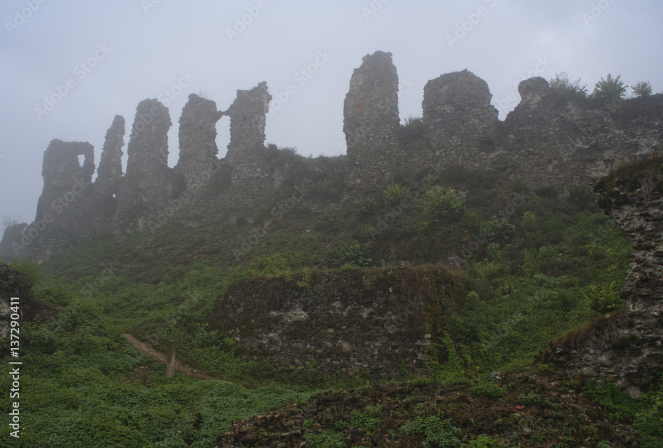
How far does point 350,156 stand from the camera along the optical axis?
22.4 meters

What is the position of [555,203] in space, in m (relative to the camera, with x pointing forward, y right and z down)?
(16.16, 8.64, -0.78)

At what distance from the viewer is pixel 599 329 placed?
7762 millimetres

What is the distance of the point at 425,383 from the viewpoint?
8516mm

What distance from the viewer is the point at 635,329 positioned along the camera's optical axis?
7.31 metres

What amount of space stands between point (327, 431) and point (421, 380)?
7.32 ft

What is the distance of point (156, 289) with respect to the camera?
17.5 m

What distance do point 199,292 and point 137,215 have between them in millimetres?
13023

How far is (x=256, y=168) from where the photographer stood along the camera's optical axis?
80.7ft

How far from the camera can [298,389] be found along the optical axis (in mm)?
10586

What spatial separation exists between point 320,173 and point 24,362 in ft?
52.6

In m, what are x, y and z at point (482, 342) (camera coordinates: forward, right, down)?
(10.30, 3.70, 2.90)

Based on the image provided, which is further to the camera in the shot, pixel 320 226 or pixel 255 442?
pixel 320 226

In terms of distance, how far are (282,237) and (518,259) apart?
10.3 metres

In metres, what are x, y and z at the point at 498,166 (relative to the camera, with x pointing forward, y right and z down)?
(19.03, 7.59, -2.60)

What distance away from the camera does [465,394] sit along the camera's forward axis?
7695 mm

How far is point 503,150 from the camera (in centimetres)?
1930

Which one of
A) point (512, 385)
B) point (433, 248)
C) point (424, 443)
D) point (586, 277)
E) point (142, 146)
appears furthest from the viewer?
point (142, 146)

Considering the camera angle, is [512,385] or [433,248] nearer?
[512,385]

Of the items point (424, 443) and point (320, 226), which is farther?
point (320, 226)

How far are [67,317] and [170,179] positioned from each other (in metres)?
16.4

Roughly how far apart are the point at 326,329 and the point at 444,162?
11.6 metres

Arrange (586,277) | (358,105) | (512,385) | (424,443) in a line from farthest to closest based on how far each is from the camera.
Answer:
(358,105)
(586,277)
(512,385)
(424,443)
